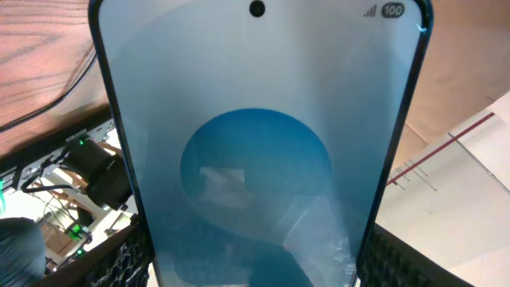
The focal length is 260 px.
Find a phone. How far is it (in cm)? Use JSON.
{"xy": [260, 86], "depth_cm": 6.5}
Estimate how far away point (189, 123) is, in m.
0.069
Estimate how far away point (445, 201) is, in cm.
231.5
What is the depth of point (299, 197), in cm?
7.9
